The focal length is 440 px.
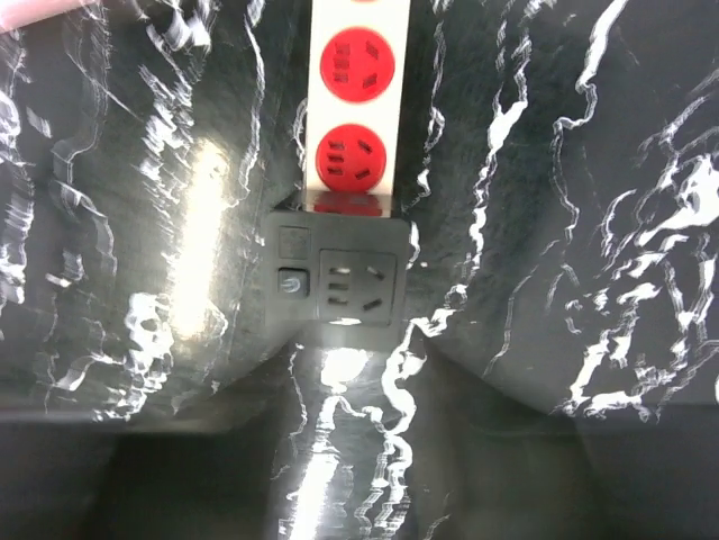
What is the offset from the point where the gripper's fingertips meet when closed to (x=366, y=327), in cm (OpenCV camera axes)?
(0.3, 0.3, 3.7)

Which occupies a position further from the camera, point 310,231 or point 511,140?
point 511,140

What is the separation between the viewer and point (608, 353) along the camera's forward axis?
28.6cm

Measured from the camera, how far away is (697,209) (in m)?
0.26

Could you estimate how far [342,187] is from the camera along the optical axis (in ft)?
0.76

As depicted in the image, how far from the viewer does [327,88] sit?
218 millimetres

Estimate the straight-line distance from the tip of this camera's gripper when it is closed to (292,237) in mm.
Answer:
50

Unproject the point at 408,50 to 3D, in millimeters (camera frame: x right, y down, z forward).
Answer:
(24, -123, 240)

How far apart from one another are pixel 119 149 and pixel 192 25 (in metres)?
0.08

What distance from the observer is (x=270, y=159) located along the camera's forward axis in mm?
258

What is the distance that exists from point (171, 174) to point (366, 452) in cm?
22.6

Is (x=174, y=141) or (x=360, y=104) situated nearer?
(x=360, y=104)

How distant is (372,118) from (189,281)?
15.4 centimetres

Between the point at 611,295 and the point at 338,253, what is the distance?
0.638ft

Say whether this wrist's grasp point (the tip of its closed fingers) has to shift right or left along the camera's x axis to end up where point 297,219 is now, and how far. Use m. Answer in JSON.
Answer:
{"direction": "left", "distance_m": 0.024}

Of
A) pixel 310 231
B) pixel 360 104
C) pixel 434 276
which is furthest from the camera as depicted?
pixel 434 276

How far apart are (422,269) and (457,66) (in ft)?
0.38

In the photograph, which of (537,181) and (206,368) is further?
(206,368)

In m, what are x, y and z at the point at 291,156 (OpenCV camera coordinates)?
(-0.042, -0.069, 0.257)

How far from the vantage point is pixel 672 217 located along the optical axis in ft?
0.86

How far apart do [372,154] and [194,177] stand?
0.11m

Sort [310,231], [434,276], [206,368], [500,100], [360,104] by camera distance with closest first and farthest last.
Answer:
[310,231]
[360,104]
[500,100]
[434,276]
[206,368]

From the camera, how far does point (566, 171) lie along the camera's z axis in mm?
255

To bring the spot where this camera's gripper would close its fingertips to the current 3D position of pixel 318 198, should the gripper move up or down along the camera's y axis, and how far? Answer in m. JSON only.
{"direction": "up", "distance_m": 0.055}

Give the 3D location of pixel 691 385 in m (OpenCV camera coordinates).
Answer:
(0.219, 0.074, 0.291)

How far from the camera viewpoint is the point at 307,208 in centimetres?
18.0

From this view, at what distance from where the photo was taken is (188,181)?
0.26 m
